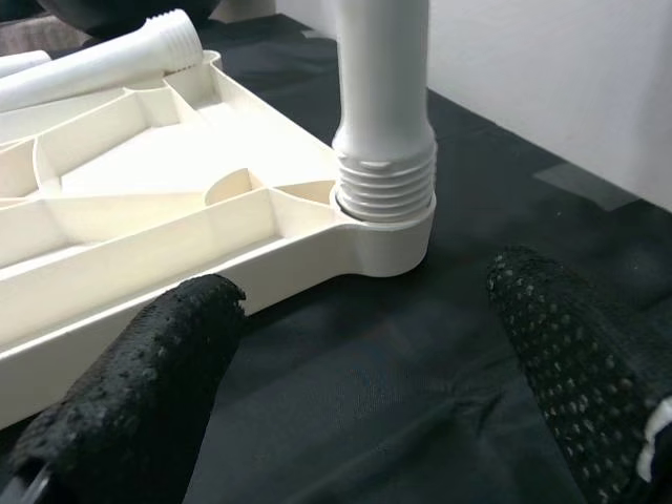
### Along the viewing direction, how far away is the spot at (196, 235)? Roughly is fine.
~219 millimeters.

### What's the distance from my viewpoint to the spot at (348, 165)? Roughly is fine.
~192 millimeters.

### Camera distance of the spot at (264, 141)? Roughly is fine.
~323 millimeters.

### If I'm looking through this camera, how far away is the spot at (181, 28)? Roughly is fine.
~387 millimeters.

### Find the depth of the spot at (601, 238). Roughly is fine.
~231 millimeters.

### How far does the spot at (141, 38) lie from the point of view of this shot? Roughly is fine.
~374 millimeters.

